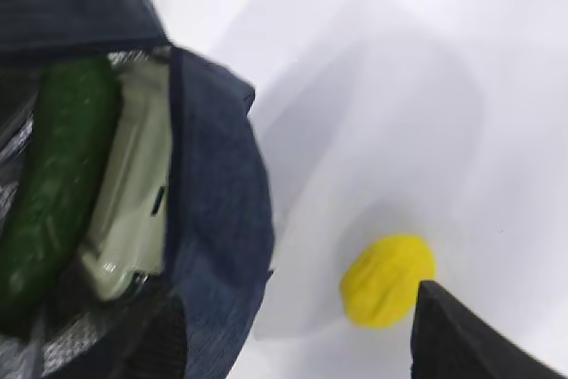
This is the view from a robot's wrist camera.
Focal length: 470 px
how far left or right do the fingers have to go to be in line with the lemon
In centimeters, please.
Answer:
6.8 centimetres to the right.
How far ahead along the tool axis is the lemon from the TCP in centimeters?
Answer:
18.3 centimetres in the pointing direction.
